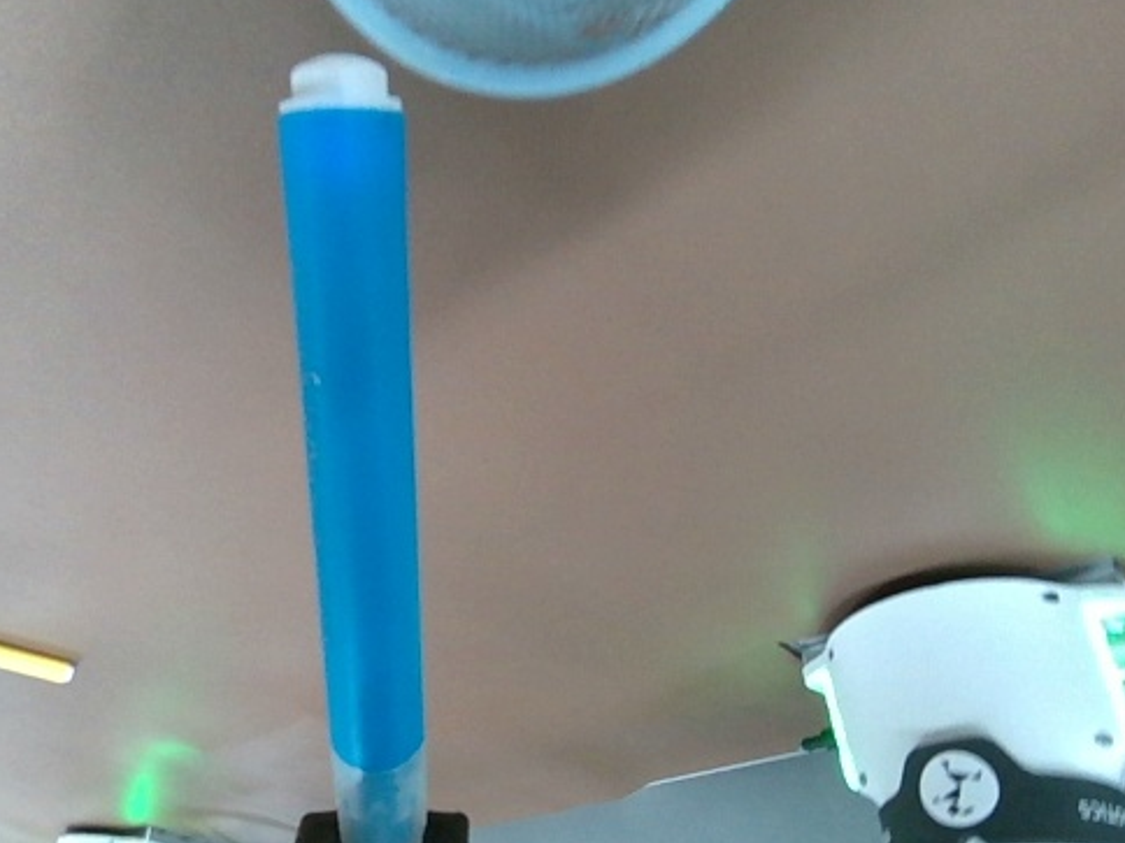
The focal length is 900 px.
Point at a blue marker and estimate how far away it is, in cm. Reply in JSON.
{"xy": [340, 117], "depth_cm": 10.0}
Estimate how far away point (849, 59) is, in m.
0.27
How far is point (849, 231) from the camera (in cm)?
31.7
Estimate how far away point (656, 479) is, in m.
0.45
